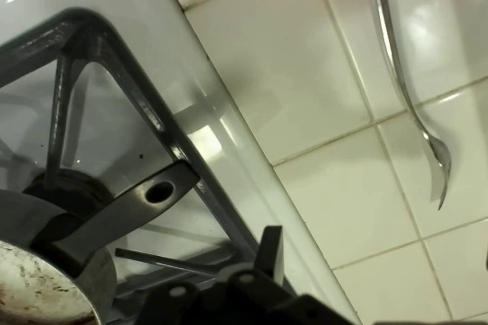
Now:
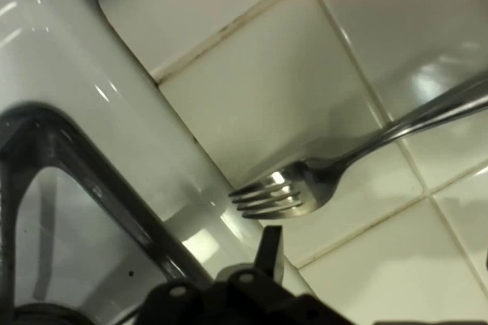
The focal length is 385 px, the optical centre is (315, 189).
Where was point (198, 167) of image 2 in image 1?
[207, 77]
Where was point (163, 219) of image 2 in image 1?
[174, 112]
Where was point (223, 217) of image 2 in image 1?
[222, 119]
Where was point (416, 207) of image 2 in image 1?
[364, 132]
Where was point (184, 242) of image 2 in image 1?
[189, 135]
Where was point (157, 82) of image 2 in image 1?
[183, 8]
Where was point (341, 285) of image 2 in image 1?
[302, 182]
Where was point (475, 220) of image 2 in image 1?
[404, 147]
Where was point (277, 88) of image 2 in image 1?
[274, 27]
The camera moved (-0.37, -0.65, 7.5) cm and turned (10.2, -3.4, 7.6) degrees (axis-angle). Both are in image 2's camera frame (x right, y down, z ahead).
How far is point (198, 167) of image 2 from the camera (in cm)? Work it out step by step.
In image 1: (207, 77)
Lens distortion: small
Corrected for the turn = (207, 77) rotated by (-10.2, 3.4, -7.6) degrees = (225, 162)
Shift in x = 225 - 198 = 27 px
Pixels from centre = 225 - 315 = -90 px
Depth = (focal length * move right - pixels from centre * move ahead) / shift = (385 * (-0.37) - (-90) * 7.5) / 27 = (-142.45 - (-675)) / 27 = 532.55 / 27 = 19.7 cm
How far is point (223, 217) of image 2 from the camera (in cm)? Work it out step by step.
In image 1: (222, 119)
Lens distortion: small
Corrected for the turn = (222, 119) rotated by (-10.2, 3.4, -7.6) degrees = (243, 200)
Shift in x = 243 - 223 = 20 px
Pixels from centre = 243 - 315 = -72 px
Depth = (focal length * move right - pixels from centre * move ahead) / shift = (385 * (-0.37) - (-72) * 7.5) / 20 = (-142.45 - (-540)) / 20 = 397.55 / 20 = 19.9 cm
